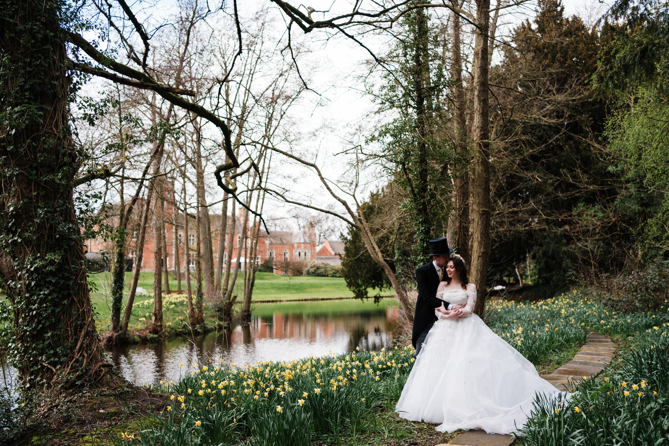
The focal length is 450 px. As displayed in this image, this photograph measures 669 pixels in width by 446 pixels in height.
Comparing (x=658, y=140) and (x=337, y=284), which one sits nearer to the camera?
(x=658, y=140)

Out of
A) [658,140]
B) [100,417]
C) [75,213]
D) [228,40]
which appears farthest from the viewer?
[228,40]

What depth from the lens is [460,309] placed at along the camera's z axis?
4.66 meters

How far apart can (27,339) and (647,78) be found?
30.2 ft

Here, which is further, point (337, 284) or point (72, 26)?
point (337, 284)

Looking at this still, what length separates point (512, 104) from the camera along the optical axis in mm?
14258

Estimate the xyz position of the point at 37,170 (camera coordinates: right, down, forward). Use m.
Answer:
(-3.40, -0.60, 5.15)

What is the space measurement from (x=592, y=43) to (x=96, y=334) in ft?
67.2

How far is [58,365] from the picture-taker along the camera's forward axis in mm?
4895

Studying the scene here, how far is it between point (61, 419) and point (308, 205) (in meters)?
7.49

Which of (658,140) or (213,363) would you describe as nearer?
(213,363)

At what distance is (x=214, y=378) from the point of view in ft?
17.3

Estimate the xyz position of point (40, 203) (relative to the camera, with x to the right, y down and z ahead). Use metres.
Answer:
(-3.30, -0.22, 5.06)

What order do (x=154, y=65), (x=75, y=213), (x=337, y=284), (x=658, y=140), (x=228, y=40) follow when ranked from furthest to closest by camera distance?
(x=337, y=284) > (x=228, y=40) > (x=154, y=65) > (x=658, y=140) > (x=75, y=213)

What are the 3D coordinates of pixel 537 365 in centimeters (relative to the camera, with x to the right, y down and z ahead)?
(293, 206, 654)

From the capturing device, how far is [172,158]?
16.6 m

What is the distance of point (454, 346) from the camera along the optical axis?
4.53 m

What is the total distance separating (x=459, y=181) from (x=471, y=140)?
1893mm

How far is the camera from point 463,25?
503 inches

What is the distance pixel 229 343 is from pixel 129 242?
20.7ft

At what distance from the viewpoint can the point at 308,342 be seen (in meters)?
16.4

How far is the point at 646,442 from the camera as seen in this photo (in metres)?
2.84

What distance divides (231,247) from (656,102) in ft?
54.4
